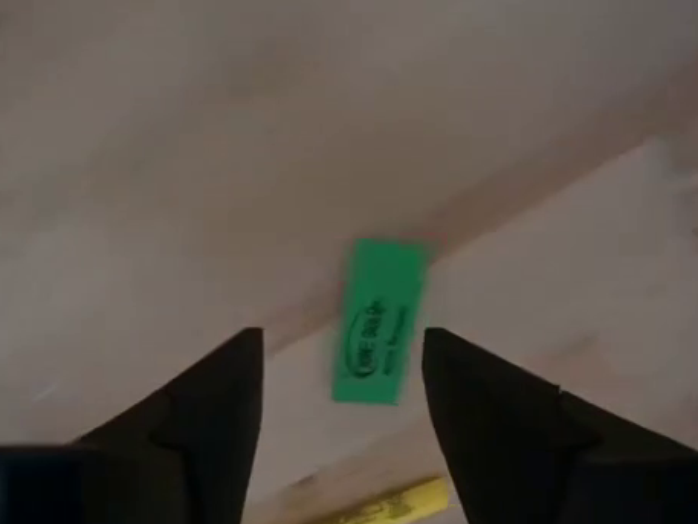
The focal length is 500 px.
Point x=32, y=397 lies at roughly 14 centimetres from the camera.
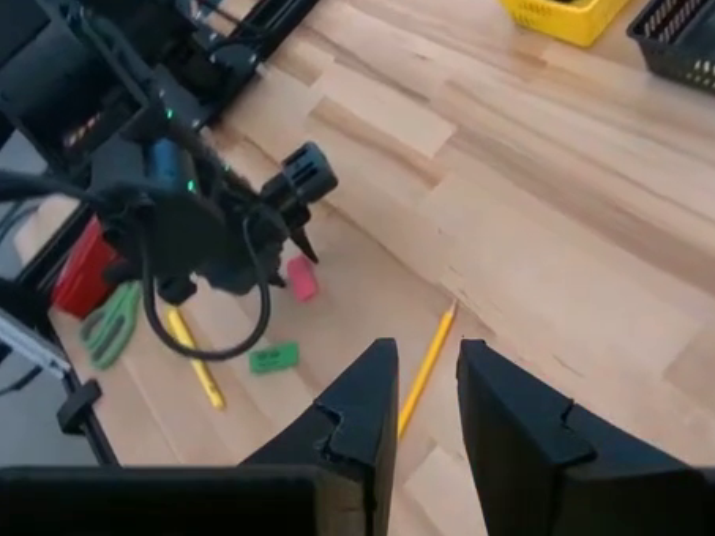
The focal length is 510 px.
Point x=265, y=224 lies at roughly 38 centimetres from the camera.
